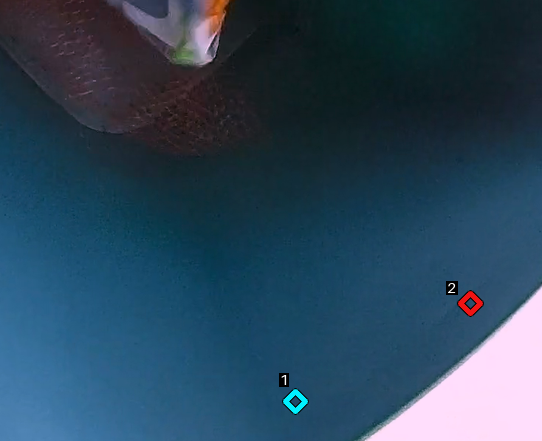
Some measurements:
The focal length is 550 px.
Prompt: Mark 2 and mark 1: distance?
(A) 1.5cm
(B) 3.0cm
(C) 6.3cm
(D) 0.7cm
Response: (C) 6.3cm

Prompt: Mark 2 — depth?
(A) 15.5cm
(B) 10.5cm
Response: (A) 15.5cm

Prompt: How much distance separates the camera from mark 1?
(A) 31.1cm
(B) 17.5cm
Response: (B) 17.5cm

